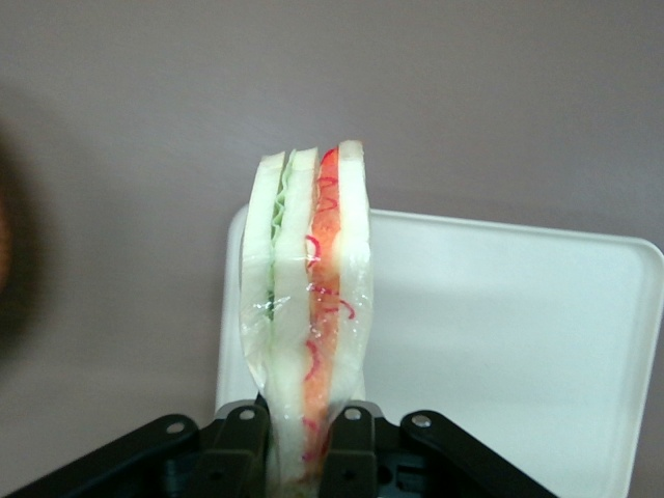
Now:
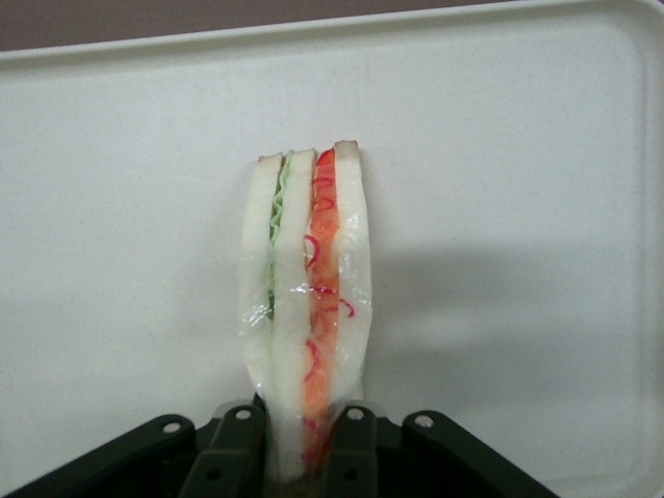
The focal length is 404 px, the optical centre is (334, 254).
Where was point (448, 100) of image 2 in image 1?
[546, 272]
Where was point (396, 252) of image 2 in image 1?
[500, 348]
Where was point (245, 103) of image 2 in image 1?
[439, 252]
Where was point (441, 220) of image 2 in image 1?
[528, 335]
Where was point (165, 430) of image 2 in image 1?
on the gripper
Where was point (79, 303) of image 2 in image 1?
hidden
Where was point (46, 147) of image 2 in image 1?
hidden
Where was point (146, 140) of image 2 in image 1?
[380, 260]
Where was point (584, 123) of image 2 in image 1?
[613, 299]
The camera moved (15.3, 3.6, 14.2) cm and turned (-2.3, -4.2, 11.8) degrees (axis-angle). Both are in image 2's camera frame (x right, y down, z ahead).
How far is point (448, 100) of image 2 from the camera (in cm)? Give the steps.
In image 1: (546, 272)
Lens distortion: small
Corrected for the turn = (546, 272) rotated by (2.3, 4.2, -11.8) degrees = (583, 208)
Parallax in x = 583 - 448 = 135 px
Pixels from centre = 583 - 334 = 249 px
Depth = (focal length * move right - pixels from centre * move ahead) / parallax = (404 * 15.3 - 249 * 14.2) / 135 = (6181.2 - 3535.8) / 135 = 2645.4 / 135 = 19.6 cm
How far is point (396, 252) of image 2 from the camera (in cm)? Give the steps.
In image 1: (500, 348)
Lens distortion: small
Corrected for the turn = (500, 348) rotated by (2.3, 4.2, -11.8) degrees = (549, 294)
Parallax in x = 549 - 396 = 153 px
Pixels from centre = 549 - 334 = 215 px
Depth = (focal length * move right - pixels from centre * move ahead) / parallax = (404 * 15.3 - 215 * 14.2) / 153 = (6181.2 - 3053) / 153 = 3128.2 / 153 = 20.4 cm
